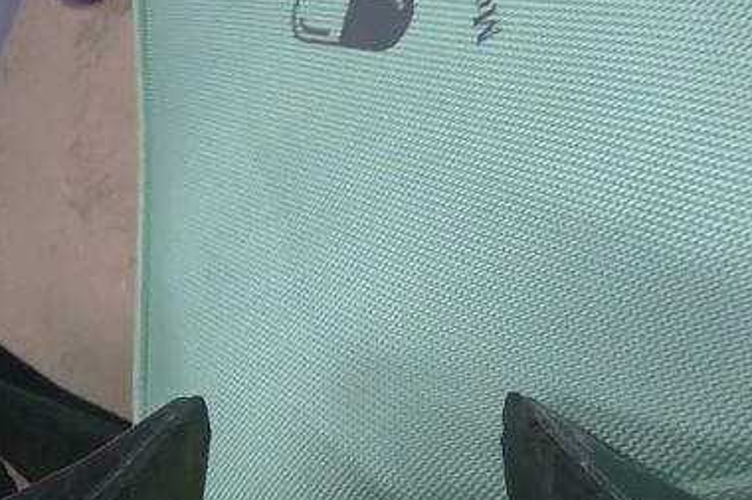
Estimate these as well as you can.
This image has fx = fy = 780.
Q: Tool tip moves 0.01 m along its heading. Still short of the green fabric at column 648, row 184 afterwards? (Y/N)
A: Y
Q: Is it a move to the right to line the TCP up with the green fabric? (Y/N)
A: Y
